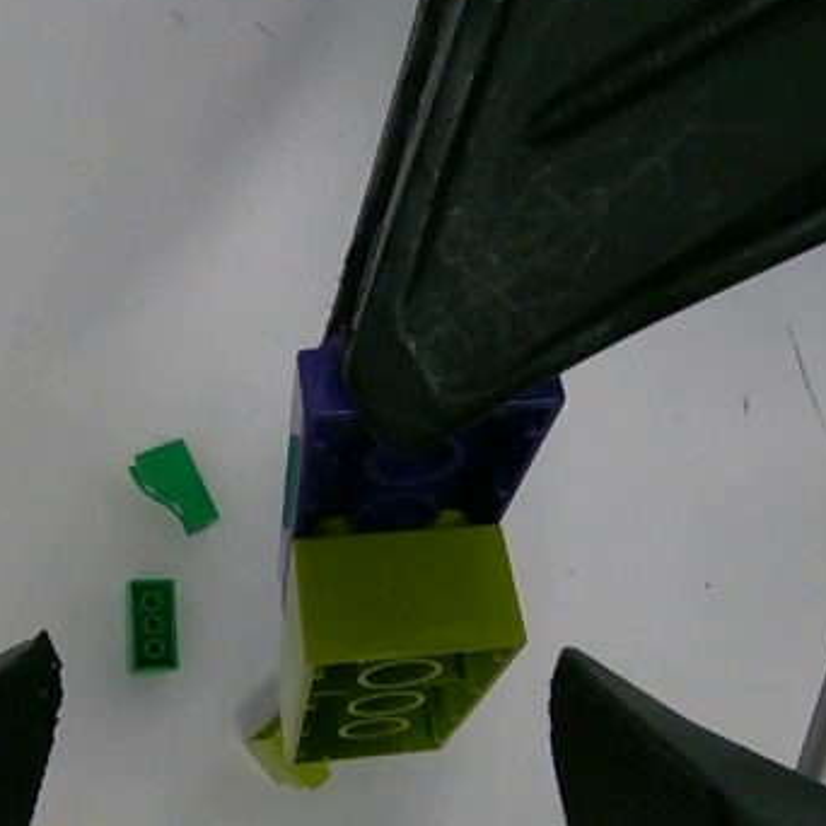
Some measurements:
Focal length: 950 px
**Question:** Looking at the image, does the green brick seen at (x=153, y=597) sit to the right of the end effector? (Y/N)
**Answer:** N

**Question:** Is the gripper lined up with the purple brick seen at (x=346, y=477) to within 2 centimetres? (Y/N)
**Answer:** N

**Question:** Robot self-check: advance 18 centimetres in gripper direction; still short of the green brick seen at (x=153, y=597)? (Y/N)
**Answer:** N

